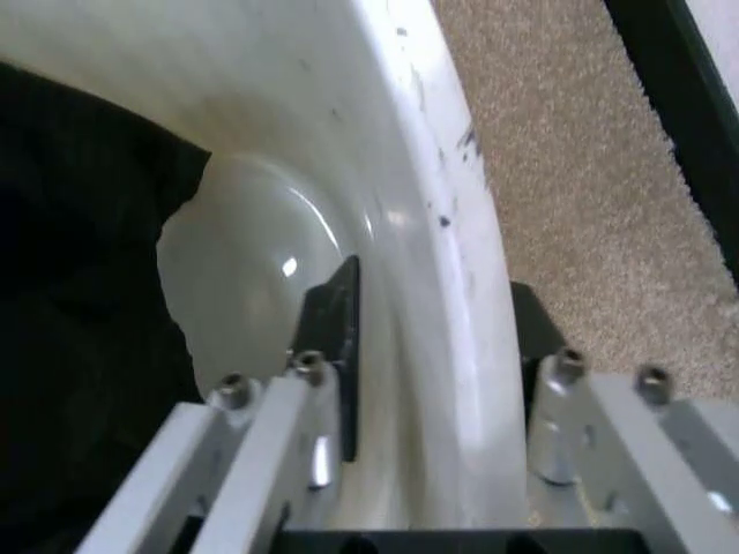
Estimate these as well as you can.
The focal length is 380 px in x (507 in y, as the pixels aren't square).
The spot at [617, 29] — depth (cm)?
32.2 cm
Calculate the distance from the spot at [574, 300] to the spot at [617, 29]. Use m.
0.181 m
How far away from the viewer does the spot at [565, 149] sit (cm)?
32.8 cm
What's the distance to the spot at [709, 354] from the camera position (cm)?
32.9 cm
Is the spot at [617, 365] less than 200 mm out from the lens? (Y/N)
N
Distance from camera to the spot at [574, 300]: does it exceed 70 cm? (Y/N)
N
